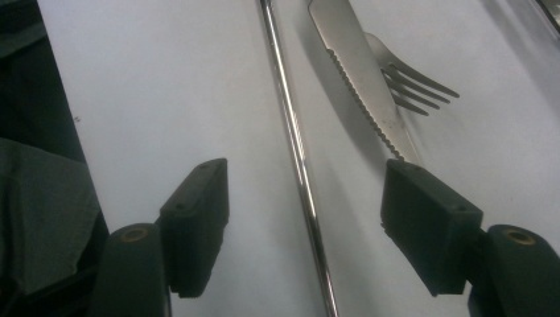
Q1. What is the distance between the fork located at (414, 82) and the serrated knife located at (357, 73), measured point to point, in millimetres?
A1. 37mm

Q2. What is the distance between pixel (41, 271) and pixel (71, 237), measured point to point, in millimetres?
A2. 28mm

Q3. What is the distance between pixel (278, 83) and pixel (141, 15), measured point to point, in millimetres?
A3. 85mm

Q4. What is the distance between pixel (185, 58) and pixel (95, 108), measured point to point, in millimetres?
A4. 52mm

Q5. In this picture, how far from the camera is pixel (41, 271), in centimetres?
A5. 17.9cm

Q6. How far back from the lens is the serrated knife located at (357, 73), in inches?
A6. 5.1in

